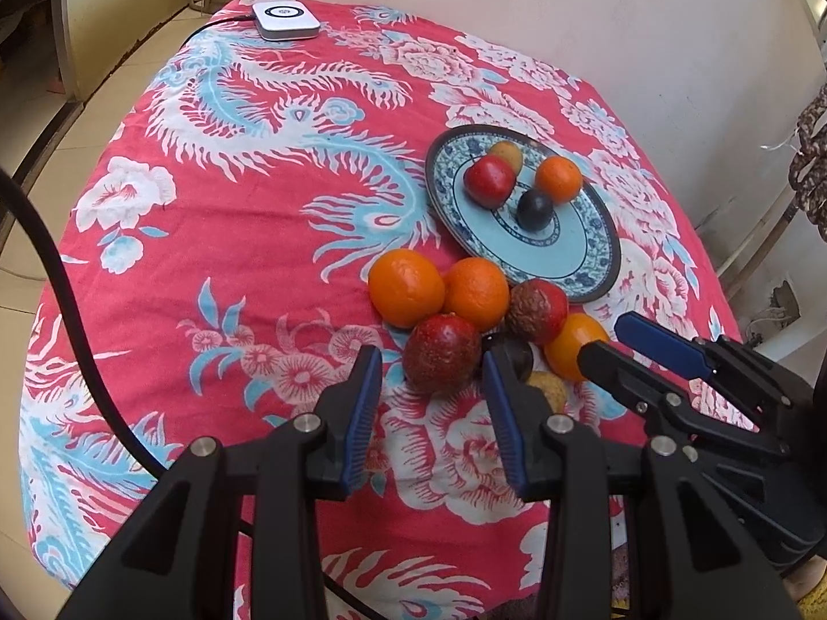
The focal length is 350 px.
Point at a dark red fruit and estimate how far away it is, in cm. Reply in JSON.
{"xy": [442, 353], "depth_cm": 12.6}
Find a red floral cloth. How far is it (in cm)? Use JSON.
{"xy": [215, 219], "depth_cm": 15.2}
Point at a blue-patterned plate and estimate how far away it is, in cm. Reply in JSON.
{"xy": [583, 253], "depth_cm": 22.4}
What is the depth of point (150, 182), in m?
0.148
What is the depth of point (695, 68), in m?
0.447
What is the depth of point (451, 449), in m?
0.132
